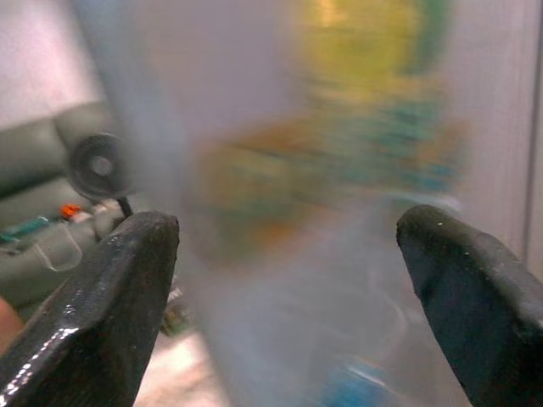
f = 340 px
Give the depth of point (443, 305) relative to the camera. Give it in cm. around 7.9 centimeters
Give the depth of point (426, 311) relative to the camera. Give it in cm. around 8.8 centimeters
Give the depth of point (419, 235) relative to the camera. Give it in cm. around 8.9 centimeters
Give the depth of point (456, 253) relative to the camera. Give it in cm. around 7.3 centimeters
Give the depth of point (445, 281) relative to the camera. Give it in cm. around 7.7 centimeters
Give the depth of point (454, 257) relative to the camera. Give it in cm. around 7.4 centimeters
